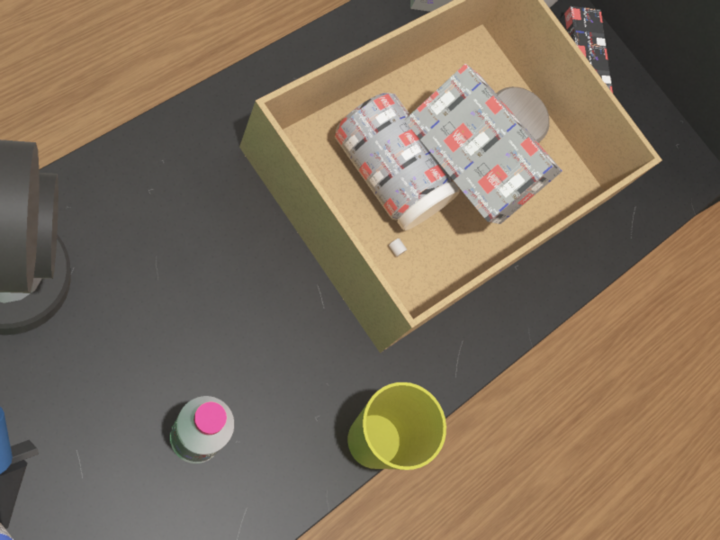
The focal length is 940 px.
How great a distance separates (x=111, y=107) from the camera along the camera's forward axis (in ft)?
6.776

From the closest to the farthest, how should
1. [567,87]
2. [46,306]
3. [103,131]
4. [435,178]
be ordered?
1. [46,306]
2. [435,178]
3. [567,87]
4. [103,131]

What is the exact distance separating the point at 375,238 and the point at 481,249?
0.138 metres

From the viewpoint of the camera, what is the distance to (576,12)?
1296 mm

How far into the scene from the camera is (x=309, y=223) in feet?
3.548

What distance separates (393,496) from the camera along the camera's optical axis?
1.967 meters

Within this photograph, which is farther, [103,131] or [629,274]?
[629,274]

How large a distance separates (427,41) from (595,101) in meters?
0.224

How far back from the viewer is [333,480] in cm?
104.5

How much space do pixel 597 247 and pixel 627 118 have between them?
174 millimetres

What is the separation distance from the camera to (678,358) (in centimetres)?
225.2

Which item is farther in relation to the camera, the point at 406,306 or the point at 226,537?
the point at 406,306

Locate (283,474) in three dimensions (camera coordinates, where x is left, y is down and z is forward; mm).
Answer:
(83, 224, 1033)

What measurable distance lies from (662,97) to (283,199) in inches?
23.16

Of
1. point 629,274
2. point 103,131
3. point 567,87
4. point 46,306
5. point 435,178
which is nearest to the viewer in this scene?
point 46,306

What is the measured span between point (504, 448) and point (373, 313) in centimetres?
110.3

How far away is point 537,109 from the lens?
1.225 metres

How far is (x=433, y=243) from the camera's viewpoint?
1164 mm

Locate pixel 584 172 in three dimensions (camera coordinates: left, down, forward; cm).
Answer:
(-29.9, -13.0, 125.7)

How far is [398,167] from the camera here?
108.9 cm

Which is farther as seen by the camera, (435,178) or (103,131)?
(103,131)

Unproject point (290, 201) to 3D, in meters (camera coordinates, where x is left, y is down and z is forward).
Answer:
(0.081, -0.080, 1.094)

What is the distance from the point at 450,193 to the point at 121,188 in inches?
14.92
